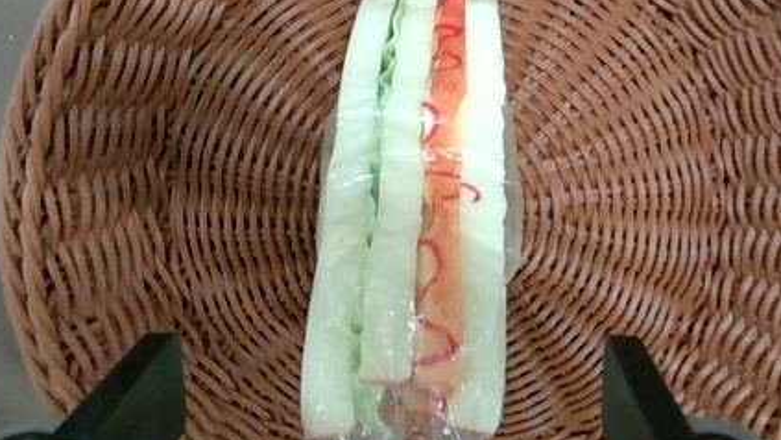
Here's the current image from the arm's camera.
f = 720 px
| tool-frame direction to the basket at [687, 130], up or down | up |
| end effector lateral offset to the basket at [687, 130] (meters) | right 0.104 |
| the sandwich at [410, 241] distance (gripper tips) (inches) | 1.2 |
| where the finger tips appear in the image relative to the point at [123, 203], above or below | below |
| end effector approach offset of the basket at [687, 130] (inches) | 4.7 |
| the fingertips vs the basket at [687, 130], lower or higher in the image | lower |
